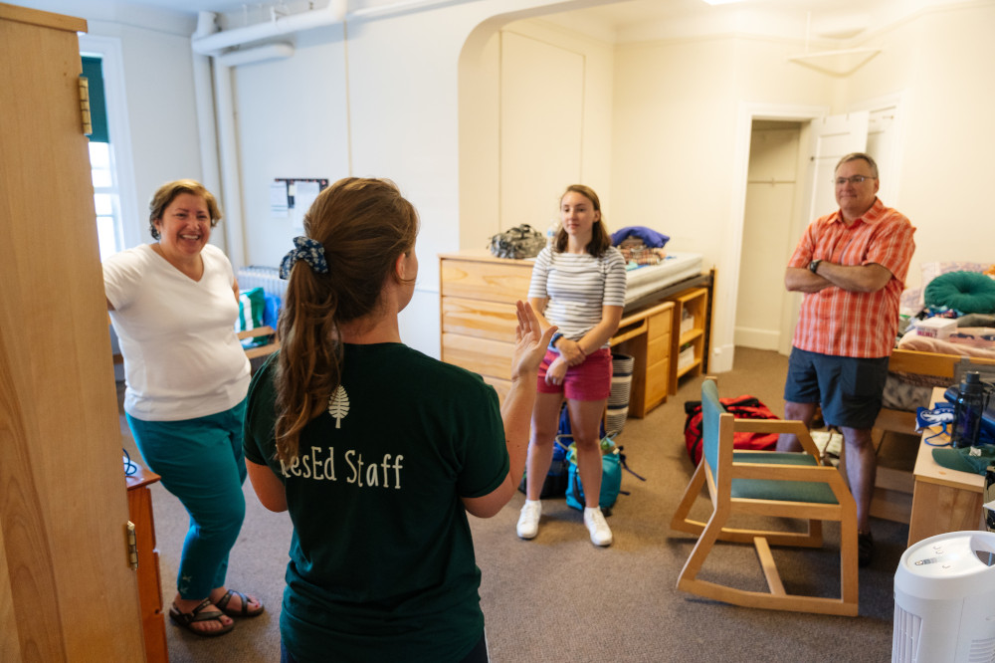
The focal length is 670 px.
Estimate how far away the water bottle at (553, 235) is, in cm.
302.1
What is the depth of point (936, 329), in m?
2.900
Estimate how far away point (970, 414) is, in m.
1.955
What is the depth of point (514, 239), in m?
3.526
